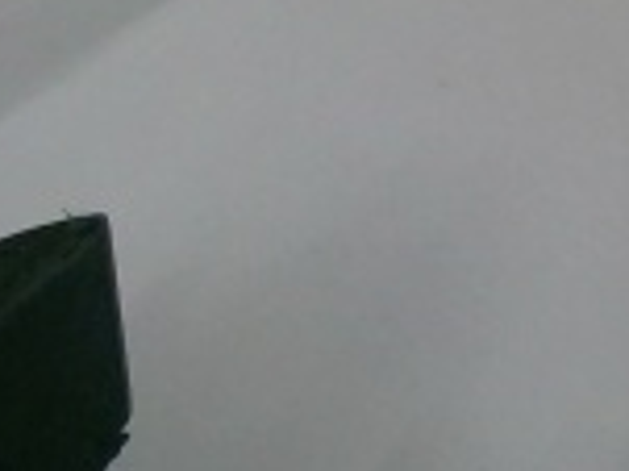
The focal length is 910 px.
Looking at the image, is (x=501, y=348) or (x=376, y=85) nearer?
(x=501, y=348)

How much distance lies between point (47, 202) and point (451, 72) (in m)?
0.09

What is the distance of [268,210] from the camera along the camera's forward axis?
17.5 cm

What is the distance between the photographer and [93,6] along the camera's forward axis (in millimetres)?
212

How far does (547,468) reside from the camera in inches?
5.53

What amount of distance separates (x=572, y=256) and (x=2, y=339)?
11.6 centimetres

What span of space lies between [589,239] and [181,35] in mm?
100

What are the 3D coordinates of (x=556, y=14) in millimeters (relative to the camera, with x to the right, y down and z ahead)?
(58, -53, 210)

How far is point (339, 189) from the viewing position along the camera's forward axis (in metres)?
0.18

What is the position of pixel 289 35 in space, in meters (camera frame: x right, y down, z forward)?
(-0.005, -0.045, 0.206)

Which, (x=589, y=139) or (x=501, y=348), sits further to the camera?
(x=589, y=139)

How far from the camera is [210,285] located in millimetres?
164

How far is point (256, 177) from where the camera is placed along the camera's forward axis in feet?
0.59

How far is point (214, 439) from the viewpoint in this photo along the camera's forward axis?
0.15 metres

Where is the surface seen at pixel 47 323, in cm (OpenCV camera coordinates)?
(-2.1, 0.7, 8.0)

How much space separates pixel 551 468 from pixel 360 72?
0.10 m

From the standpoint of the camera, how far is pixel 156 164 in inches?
7.17

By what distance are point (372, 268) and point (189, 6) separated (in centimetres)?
8.4

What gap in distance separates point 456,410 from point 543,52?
3.72 inches

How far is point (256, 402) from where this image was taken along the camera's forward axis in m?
0.15
